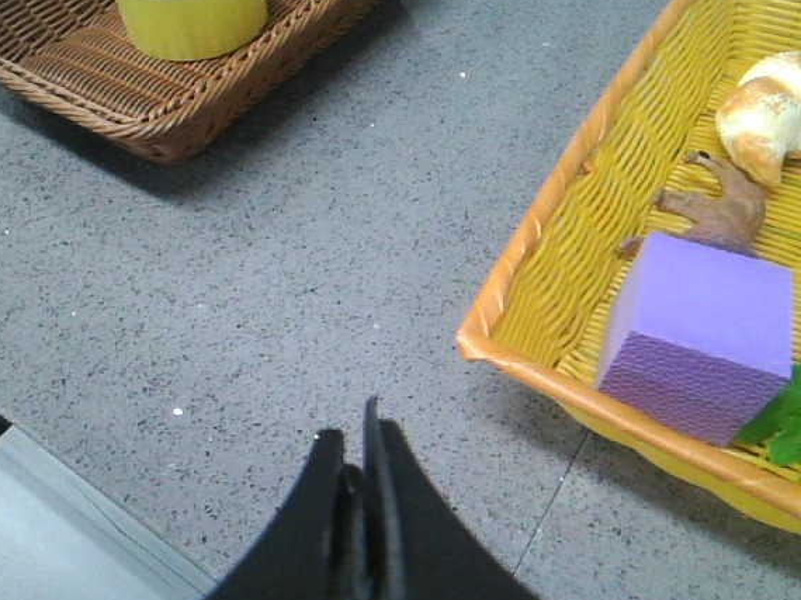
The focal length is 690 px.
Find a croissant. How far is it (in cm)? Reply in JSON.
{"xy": [759, 120], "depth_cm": 39.3}
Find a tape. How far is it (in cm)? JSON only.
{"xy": [184, 14], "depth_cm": 48.2}
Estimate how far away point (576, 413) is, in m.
0.27
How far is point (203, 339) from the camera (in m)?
0.38
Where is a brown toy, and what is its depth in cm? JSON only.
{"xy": [727, 221], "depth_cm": 35.5}
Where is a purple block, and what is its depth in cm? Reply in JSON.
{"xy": [696, 351], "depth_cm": 27.0}
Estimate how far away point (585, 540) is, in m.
0.30
